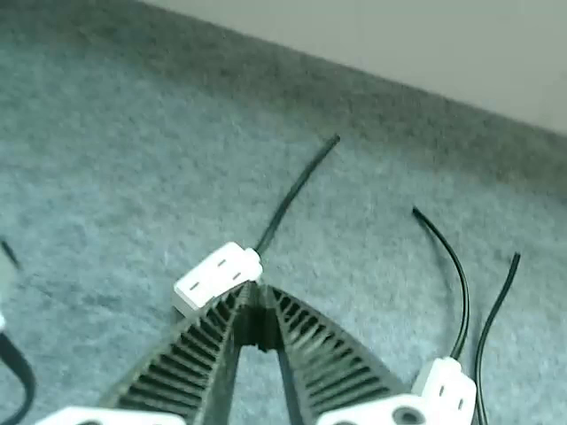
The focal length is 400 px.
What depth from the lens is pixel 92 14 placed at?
36.5 centimetres

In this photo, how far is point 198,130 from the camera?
0.315 m

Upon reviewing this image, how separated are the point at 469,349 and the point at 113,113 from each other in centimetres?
30.4

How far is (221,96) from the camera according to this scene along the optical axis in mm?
341

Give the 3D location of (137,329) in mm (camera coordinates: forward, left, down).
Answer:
(225, 87, 66)

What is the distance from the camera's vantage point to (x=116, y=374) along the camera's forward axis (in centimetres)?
21.0

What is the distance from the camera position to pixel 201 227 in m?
0.269

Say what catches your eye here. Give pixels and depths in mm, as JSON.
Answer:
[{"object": "outlet socket", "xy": [217, 274], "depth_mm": 230}]

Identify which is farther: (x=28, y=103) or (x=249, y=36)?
(x=249, y=36)

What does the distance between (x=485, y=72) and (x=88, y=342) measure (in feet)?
1.299

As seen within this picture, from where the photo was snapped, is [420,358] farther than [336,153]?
No

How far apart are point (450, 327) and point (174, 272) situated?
0.184 metres

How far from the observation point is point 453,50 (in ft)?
1.228

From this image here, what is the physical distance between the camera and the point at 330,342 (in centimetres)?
9.7

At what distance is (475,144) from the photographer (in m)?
0.378

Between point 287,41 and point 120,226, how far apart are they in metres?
0.257

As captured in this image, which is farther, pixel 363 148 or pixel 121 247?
pixel 363 148

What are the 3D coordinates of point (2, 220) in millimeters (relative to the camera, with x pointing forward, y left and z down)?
(242, 176, 4)
